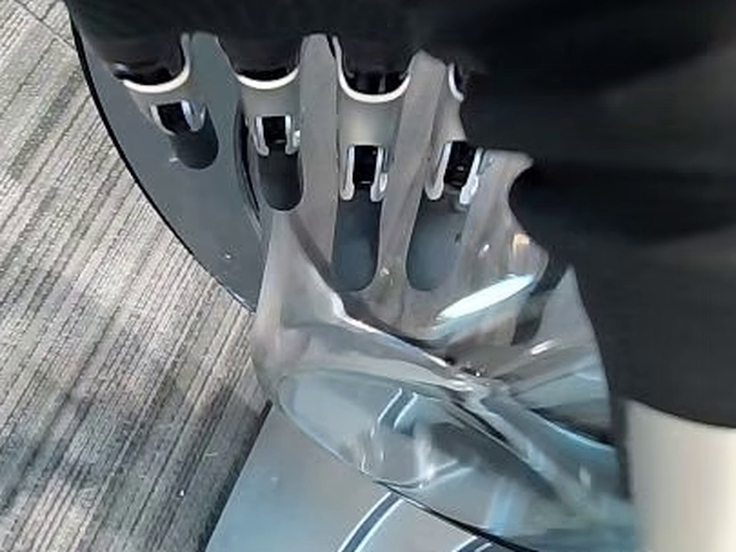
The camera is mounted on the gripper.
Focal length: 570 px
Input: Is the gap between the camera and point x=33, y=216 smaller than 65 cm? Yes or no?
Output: Yes.
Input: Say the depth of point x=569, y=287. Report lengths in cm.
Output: Approximately 19.5 cm.
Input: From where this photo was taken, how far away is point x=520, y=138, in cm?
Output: Approximately 6.7 cm.
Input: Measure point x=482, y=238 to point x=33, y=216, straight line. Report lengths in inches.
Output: Approximately 17.2 in.
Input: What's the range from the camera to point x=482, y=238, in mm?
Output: Approximately 205 mm.
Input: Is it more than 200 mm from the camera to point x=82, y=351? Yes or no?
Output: Yes.
